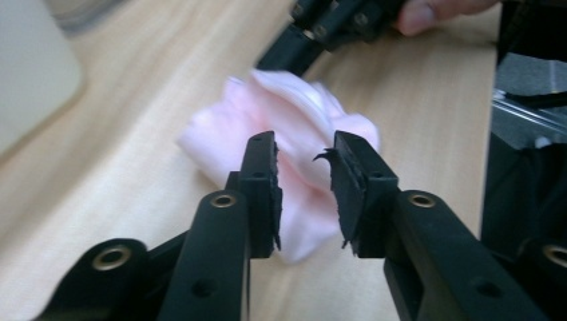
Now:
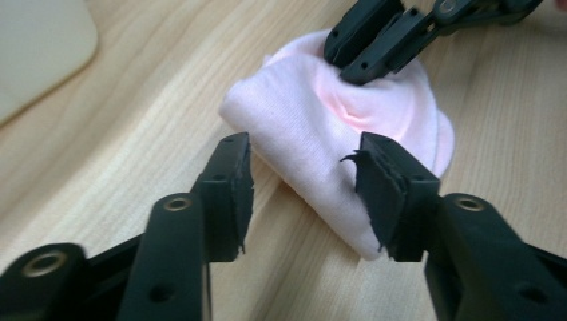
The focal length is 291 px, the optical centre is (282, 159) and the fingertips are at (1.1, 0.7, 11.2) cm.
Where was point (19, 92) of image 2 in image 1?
[22, 127]
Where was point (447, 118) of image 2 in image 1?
[370, 121]
